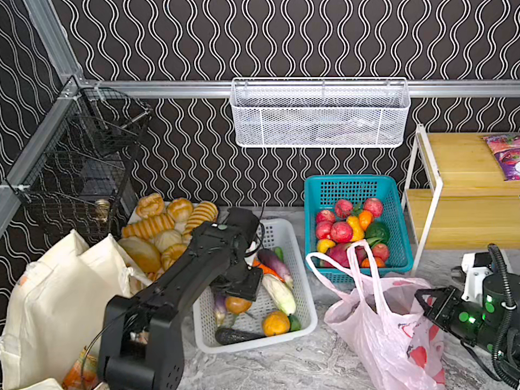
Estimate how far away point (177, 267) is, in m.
0.582
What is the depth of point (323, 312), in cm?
88.6
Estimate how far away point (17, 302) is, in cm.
70.8
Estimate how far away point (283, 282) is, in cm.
100.6
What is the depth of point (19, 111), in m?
0.773
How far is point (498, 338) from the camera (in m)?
0.546
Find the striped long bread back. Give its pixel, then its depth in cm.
(145, 227), 113.2 cm
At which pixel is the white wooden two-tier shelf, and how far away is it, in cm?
(465, 190), 80.5 cm
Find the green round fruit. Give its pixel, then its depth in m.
(376, 231), 1.095 m
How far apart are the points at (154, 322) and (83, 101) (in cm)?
70.4
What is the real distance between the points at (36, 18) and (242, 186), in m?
0.599
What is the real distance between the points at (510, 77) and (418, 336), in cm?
65.3
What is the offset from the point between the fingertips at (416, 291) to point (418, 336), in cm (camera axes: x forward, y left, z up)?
4.4, -1.7, -9.1
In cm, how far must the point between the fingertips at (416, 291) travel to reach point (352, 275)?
12.3
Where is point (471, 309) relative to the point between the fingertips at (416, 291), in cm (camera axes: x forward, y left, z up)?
-11.6, -5.4, -1.7
